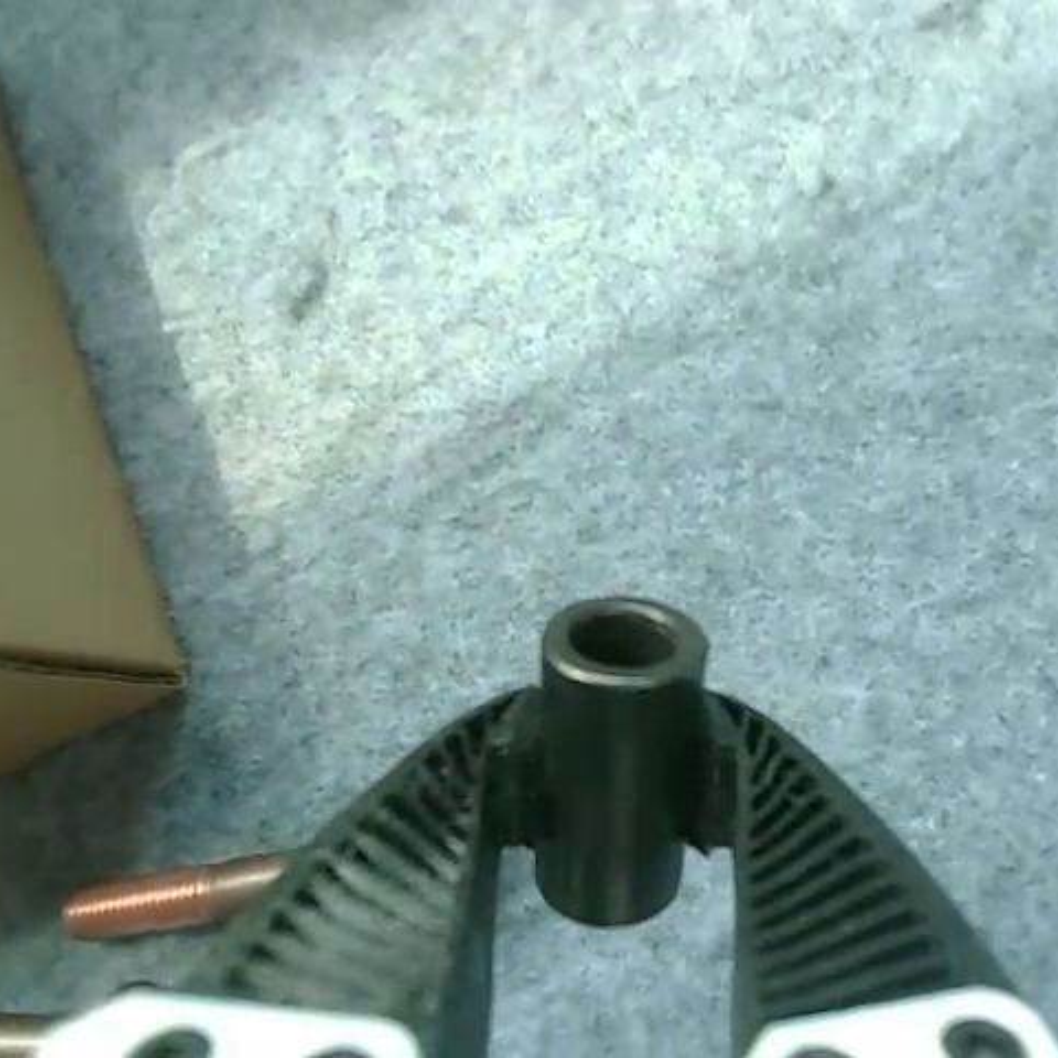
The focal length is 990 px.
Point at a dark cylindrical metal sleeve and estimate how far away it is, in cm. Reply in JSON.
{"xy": [622, 721], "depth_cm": 11.1}
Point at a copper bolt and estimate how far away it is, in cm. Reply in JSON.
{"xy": [188, 898], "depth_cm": 16.6}
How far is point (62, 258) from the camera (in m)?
0.20
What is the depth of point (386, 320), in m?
0.19
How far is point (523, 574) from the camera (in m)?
0.18
